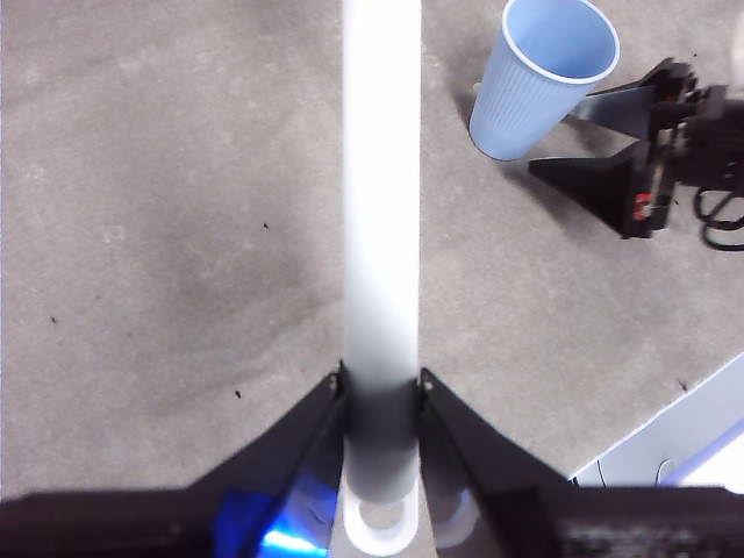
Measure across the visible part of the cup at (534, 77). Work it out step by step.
Physical size ≈ 7.2 cm
Edges: (487, 62), (586, 94)
Apparent size = √((586 - 487)² + (94 - 62)²) = 104 px
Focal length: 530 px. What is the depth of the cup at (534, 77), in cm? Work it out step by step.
Distance = focal length · physical size / apparent size = 530 · 7.2 / 104 = 36.7 cm
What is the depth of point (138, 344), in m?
0.34
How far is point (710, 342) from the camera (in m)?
0.41
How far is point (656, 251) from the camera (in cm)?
43.2
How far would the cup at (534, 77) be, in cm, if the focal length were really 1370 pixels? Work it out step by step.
Distance = focal length · physical size / apparent size = 1370 · 7.2 / 104 = 94.8 cm
